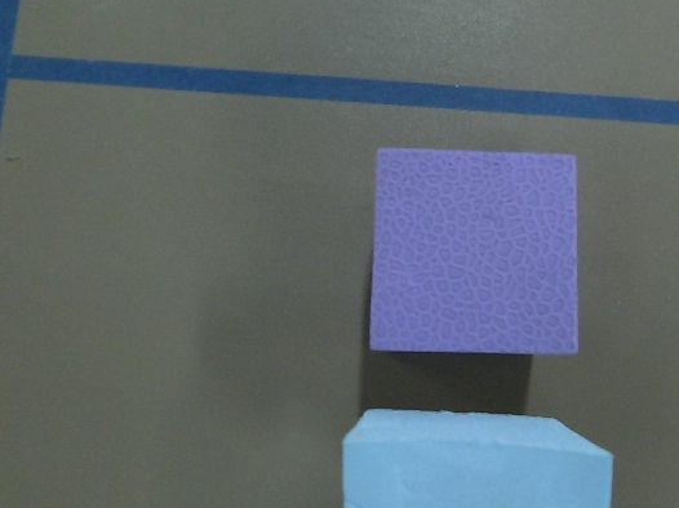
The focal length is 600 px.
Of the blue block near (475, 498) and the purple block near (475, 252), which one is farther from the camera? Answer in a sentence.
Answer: Of the purple block near (475, 252) and the blue block near (475, 498), the one with the larger depth is the purple block.
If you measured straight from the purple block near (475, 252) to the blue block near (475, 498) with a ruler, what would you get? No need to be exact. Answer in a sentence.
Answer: The direct distance between the purple block near (475, 252) and the blue block near (475, 498) works out to 3 in.
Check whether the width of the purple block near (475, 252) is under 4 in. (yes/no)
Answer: Yes
